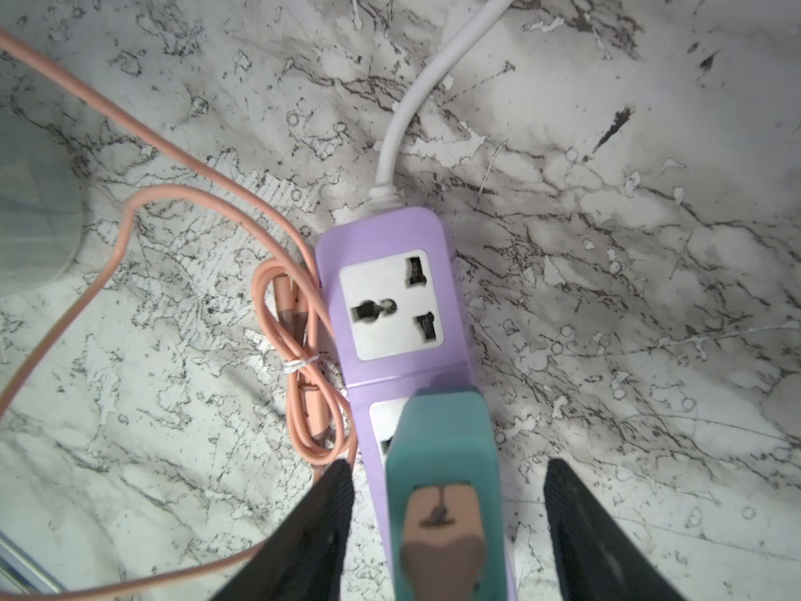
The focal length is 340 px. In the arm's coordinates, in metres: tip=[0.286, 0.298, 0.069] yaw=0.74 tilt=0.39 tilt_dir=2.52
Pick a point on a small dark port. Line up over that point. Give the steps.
Small dark port: at (417, 278)
Spot straight below the gripper: (452, 483)
Error right in the image ≈ -0.014 m
Error up in the image ≈ 0.052 m
Image right, in the arm's axes = (cos(yaw), sin(yaw)) = (cos(0.74), sin(0.74)) = (0.738, 0.674)
Image up, in the arm's axes = (-sin(yaw), cos(yaw)) = (-0.674, 0.738)
Move = error right × image right + error up × image up = -0.014 × (0.738, 0.674) + 0.052 × (-0.674, 0.738) = (-0.045, 0.029) m
New position = tip + move = (0.286, 0.298) + (-0.045, 0.029) = (0.241, 0.327) m
Distance to move = √((-0.045)² + 0.029²) = 0.054 m
Lined up before the move (within 0.02 m)? 0.054 ≥ 0.02, so no
